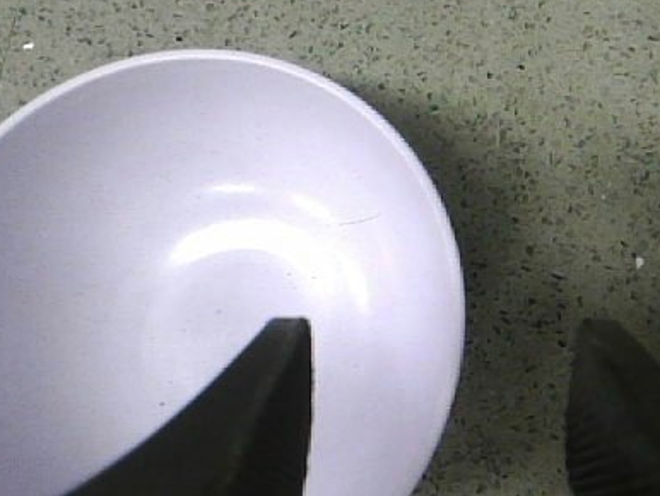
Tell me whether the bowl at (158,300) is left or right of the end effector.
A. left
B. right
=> A
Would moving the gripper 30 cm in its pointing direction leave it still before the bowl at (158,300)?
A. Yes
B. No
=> B
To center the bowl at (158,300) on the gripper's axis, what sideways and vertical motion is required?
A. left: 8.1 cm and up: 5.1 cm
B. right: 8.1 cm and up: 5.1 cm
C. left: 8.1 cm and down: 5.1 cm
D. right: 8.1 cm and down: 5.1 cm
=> C
